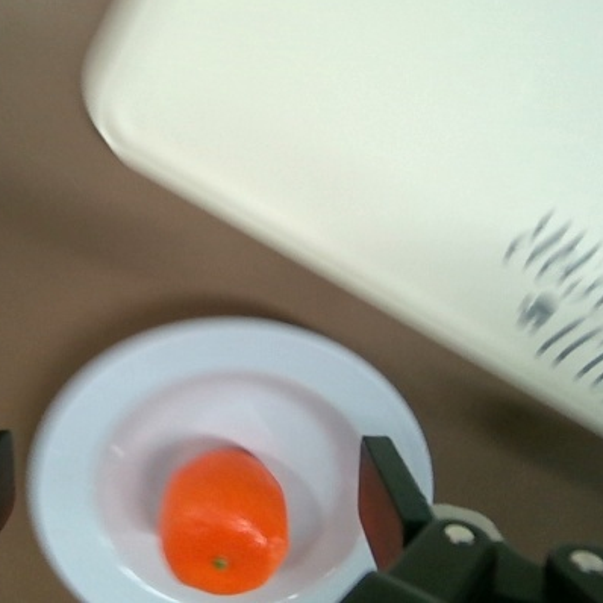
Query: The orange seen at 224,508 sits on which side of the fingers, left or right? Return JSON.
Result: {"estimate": "right"}
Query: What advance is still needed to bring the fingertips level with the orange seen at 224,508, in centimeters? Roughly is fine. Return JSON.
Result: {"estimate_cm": 13}
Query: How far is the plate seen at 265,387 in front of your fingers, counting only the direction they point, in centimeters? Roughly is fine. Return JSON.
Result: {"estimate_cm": 16}
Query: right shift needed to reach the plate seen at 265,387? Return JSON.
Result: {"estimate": true}
